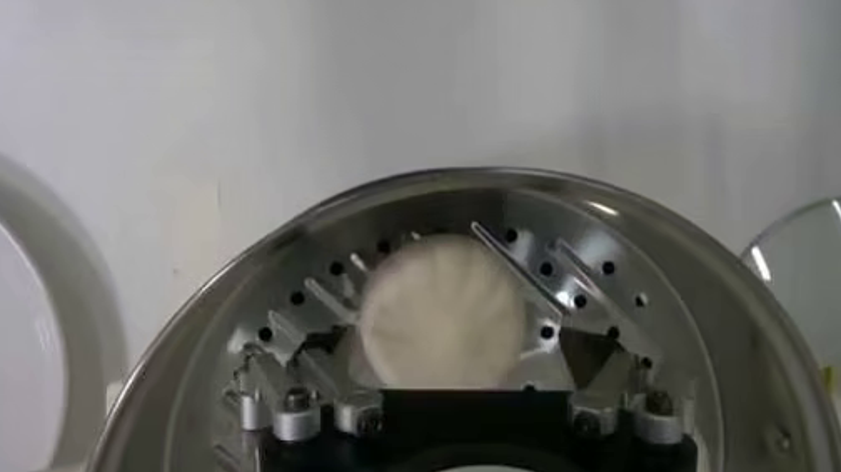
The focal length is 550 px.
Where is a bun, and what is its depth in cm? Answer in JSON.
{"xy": [439, 317], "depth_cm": 22.5}
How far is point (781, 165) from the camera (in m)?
0.45
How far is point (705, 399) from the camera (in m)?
0.28
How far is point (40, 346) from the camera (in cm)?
36.5
